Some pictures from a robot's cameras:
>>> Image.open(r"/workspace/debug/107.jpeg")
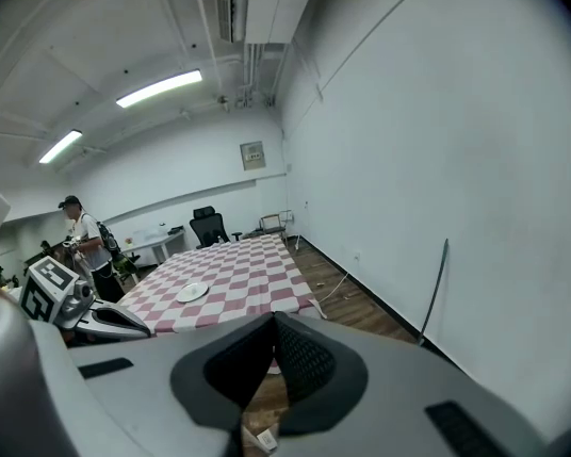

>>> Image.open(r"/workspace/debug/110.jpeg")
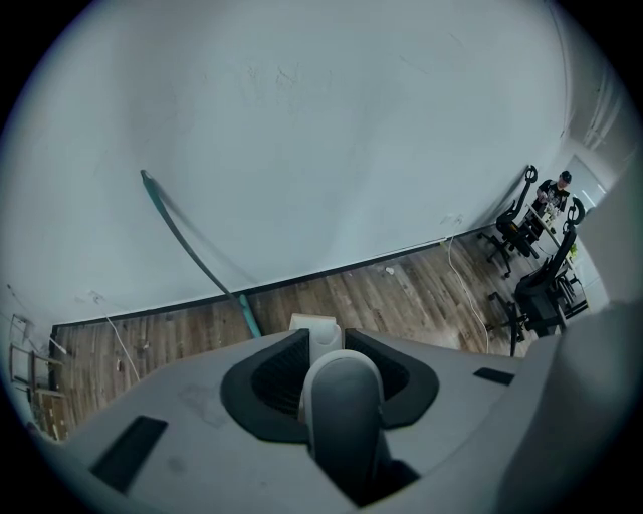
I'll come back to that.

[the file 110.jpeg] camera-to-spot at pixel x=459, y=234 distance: 128.1 centimeters
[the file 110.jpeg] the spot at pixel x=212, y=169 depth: 28.2 centimeters
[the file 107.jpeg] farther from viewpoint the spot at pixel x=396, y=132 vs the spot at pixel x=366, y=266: The spot at pixel x=366, y=266
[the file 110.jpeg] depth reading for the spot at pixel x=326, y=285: 90.8 centimeters
